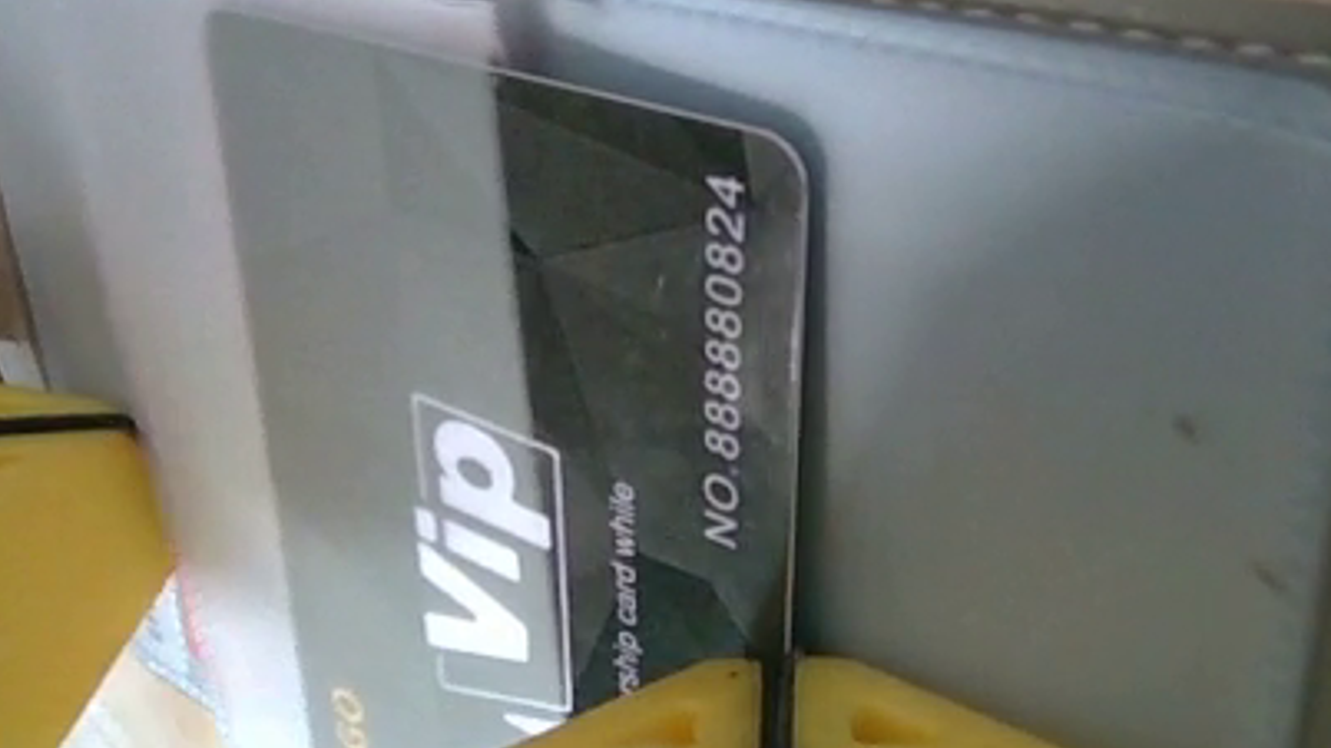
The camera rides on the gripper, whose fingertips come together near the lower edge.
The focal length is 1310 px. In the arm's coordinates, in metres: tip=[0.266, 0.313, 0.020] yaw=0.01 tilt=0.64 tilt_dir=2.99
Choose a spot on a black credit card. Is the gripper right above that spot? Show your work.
Black credit card: at (524, 286)
Spot straight below the gripper: (847, 663)
Offset right in the picture ≈ -0.021 m
Offset up in the picture ≈ 0.031 m
Picture right, in the arm's axes = (cos(yaw), sin(yaw)) = (cos(0.01), sin(0.01)) = (1.000, 0.010)
Picture up, in the arm's axes = (-sin(yaw), cos(yaw)) = (-0.010, 1.000)
Move = offset right · picture right + offset up · picture up = -0.021 · (1.000, 0.010) + 0.031 · (-0.010, 1.000) = (-0.021, 0.031) m
New position = tip + move = (0.266, 0.313) + (-0.021, 0.031) = (0.245, 0.344) m
Length of the move = √((-0.021)² + 0.031²) = 0.037 m
Lined up (within 0.02 m)? 0.037 ≥ 0.02, so no
